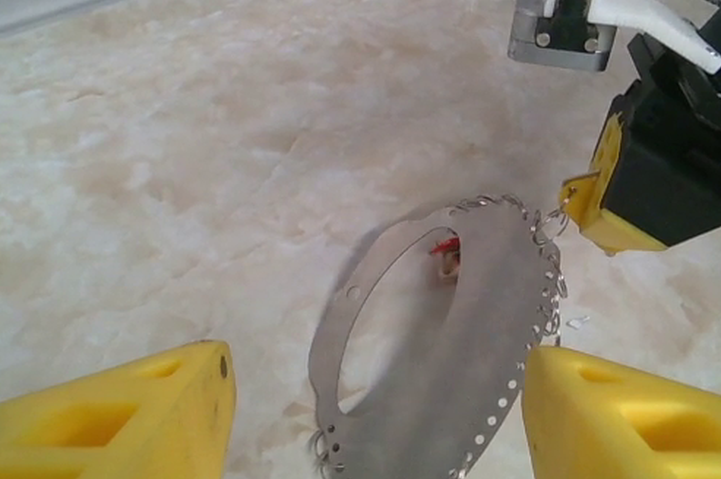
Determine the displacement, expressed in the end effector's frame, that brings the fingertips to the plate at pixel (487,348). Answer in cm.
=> 5.5 cm right, 14.0 cm down and 15.1 cm forward
